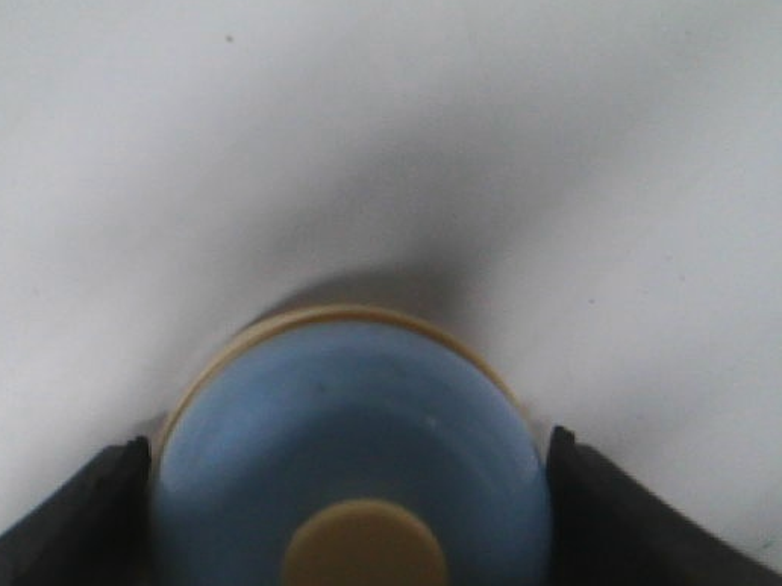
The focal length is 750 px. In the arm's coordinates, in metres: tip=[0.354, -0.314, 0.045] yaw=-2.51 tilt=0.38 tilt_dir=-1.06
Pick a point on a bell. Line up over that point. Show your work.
Bell: pixel (315, 433)
Where the gripper would land: (343, 540)
Error right in the picture ≈ -0.005 m
Error up in the picture ≈ 0.020 m
Picture right, in the arm's axes = (cos(yaw), sin(yaw)) = (cos(-2.51), sin(-2.51)) = (-0.807, -0.590)
Picture up, in the arm's axes = (-sin(yaw), cos(yaw)) = (0.590, -0.807)
Move = error right × picture right + error up × picture up = -0.005 × (-0.807, -0.590) + 0.020 × (0.590, -0.807) = (0.016, -0.013) m
Target = tip + move = (0.354, -0.314) + (0.016, -0.013) = (0.370, -0.327) m
Distance to move = √(0.016² + (-0.013)²) = 0.021 m
Lined up before the move (within 0.02 m)? 0.021 ≥ 0.02, so no
